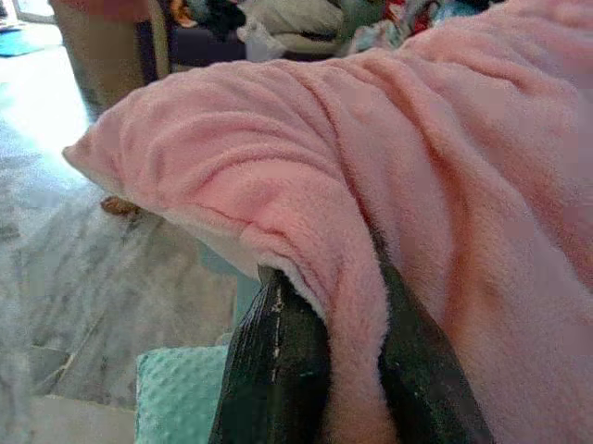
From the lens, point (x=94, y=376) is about 84cm away.
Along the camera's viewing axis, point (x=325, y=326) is 6cm out.
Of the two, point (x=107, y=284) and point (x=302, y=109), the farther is point (x=107, y=284).
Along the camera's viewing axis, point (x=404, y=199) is 10cm out.
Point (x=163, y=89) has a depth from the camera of 13cm.
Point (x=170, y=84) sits 13cm from the camera.
